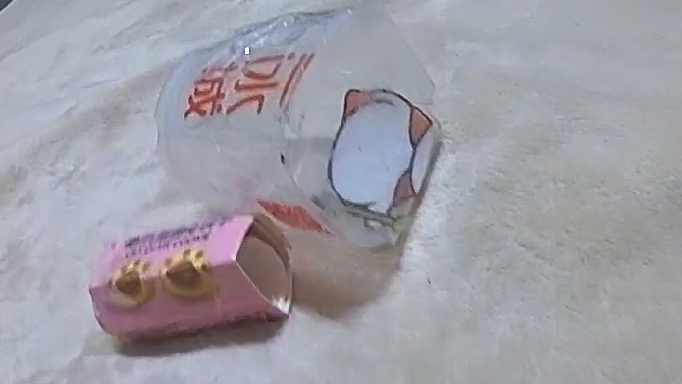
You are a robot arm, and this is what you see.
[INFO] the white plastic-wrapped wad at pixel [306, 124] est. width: 6.1 centimeters
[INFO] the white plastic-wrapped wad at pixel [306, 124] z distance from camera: 14.5 centimeters
